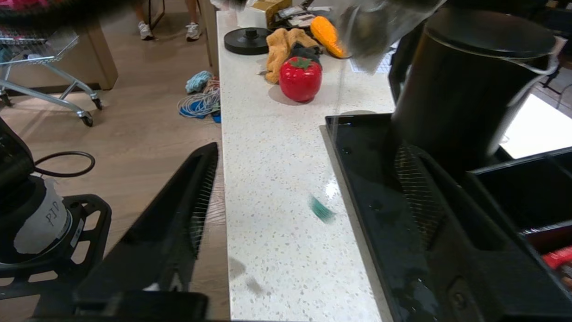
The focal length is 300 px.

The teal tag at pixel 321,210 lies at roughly 366 millimeters from the camera.
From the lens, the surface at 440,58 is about 286 millimeters away.
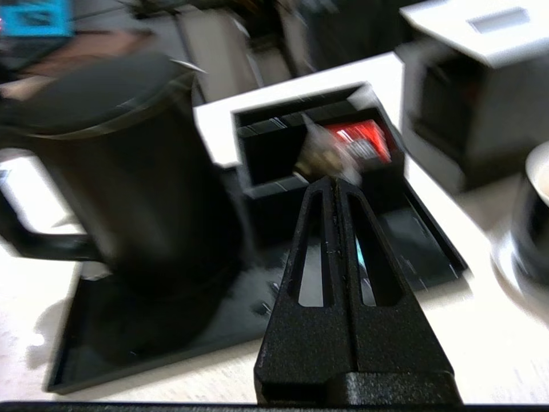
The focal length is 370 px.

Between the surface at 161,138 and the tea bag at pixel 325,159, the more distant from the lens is the tea bag at pixel 325,159.
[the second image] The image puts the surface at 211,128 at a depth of 568 millimeters.
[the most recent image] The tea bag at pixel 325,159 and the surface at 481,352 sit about 204 millimeters from each other.
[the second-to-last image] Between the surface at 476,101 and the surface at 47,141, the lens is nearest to the surface at 476,101.
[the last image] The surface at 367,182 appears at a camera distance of 361 millimeters.
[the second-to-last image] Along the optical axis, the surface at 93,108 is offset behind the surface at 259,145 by 1672 millimeters.
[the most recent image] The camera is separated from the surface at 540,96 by 312 millimeters.
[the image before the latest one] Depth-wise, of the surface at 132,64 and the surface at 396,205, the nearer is the surface at 396,205.
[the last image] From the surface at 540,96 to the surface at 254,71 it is 1334 millimeters.
